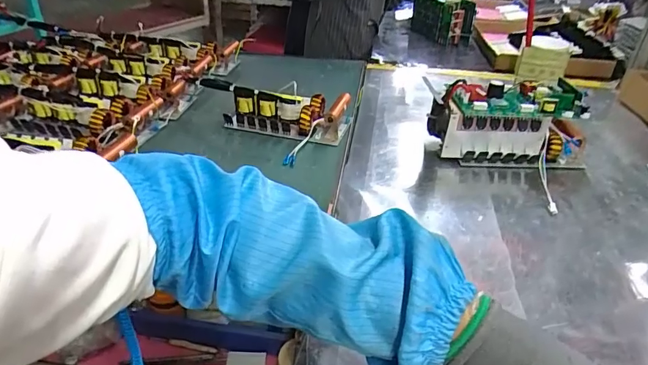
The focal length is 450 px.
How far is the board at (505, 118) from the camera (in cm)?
76.5
